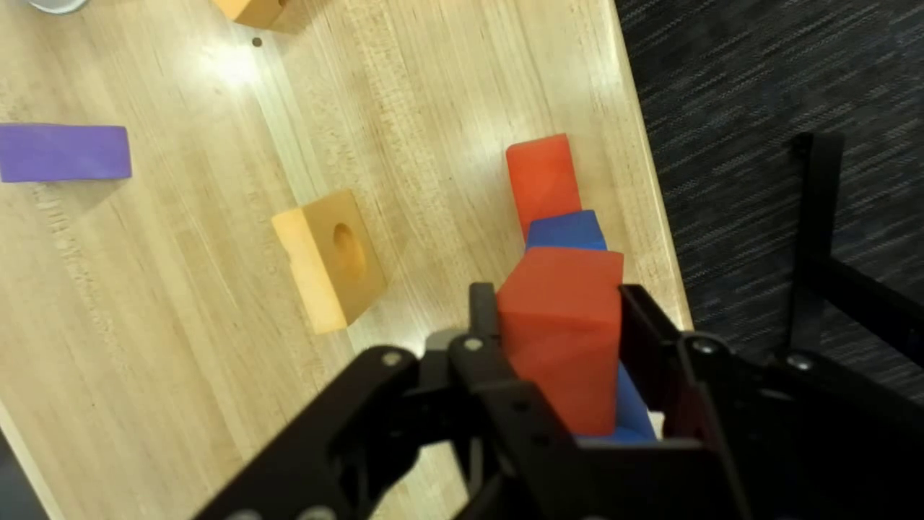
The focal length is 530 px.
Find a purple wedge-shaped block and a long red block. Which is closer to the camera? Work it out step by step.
Purple wedge-shaped block: at (49, 152), depth ≈ 35.7 cm
Long red block: at (540, 165), depth ≈ 29.9 cm
Comparison: 29.9 < 35.7
Closer to the camera: long red block
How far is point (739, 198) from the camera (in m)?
1.262
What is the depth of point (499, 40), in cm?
32.3
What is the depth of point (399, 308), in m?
0.384
